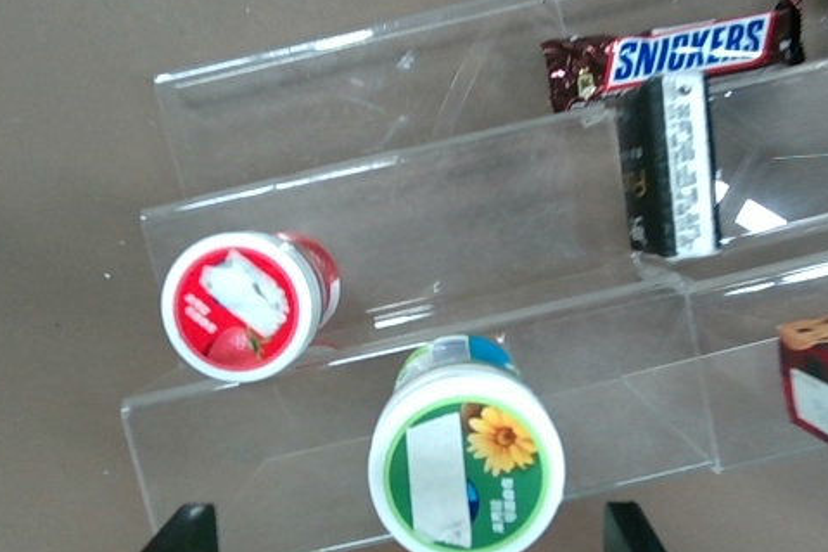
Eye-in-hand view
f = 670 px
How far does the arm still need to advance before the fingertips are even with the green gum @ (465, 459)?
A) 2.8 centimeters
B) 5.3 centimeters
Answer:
A) 2.8 centimeters
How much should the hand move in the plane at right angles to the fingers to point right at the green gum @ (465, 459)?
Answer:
1.2 centimeters right / 0.1 centimeters up.
